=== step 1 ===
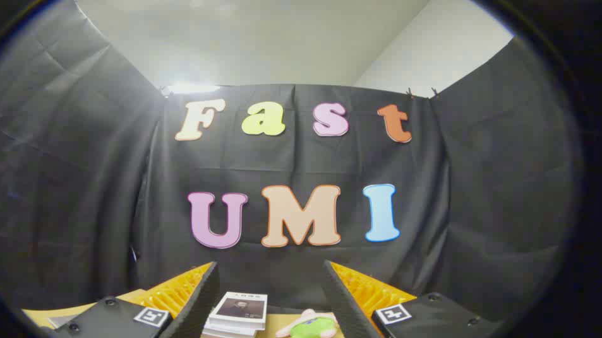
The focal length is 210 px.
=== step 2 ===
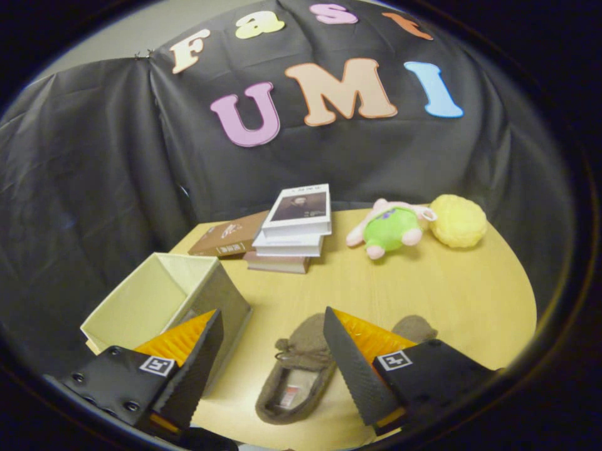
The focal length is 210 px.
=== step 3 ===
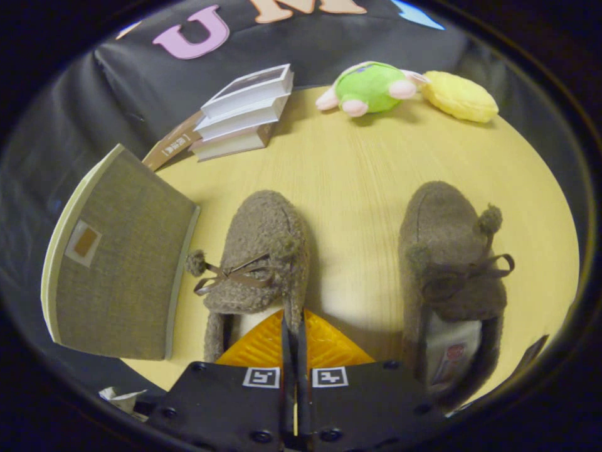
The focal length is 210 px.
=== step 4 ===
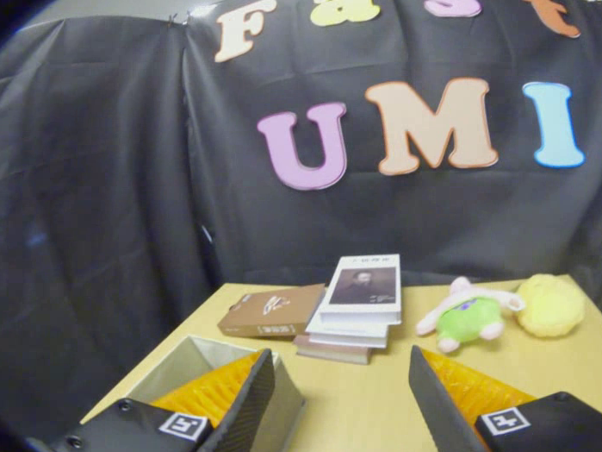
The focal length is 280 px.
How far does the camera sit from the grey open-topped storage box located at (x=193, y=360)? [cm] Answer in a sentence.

I'd estimate 44.2 cm.

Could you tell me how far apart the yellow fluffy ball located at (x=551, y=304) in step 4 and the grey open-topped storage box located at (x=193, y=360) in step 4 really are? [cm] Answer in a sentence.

The distance is about 72.2 cm.

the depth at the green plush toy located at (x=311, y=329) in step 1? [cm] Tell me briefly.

Somewhere near 41.3 cm.

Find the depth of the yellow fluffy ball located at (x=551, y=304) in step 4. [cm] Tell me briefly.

About 38.6 cm.

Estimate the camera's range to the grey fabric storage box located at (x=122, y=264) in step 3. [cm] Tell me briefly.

Estimated at 15.9 cm.

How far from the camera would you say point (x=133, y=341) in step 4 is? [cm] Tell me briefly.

Close to 75.8 cm.

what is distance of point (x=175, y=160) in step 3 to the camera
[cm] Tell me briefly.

42.7 cm or so.

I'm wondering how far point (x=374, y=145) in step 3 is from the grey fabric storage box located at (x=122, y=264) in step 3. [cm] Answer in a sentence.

They're about 37.2 cm apart.

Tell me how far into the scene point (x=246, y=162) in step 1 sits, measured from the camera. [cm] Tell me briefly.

106.8 cm from the camera.

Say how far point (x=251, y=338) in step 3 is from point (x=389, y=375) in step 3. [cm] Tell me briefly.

Approximately 7.8 cm.

